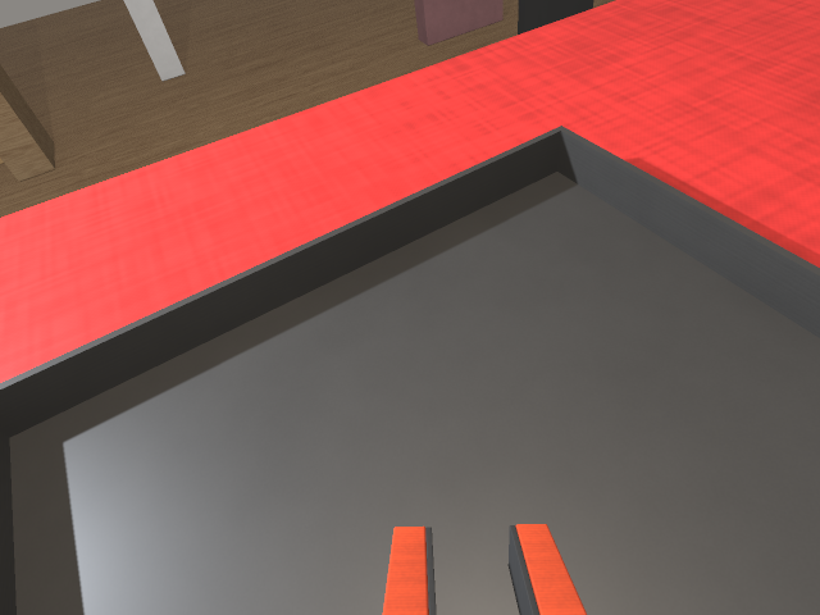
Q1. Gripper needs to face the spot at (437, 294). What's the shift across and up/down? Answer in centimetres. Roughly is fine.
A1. Left 0 centimetres, then up 2 centimetres.

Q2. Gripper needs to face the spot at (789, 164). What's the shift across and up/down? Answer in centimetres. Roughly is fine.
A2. Right 17 centimetres, then up 7 centimetres.

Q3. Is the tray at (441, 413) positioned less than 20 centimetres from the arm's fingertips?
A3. Yes.

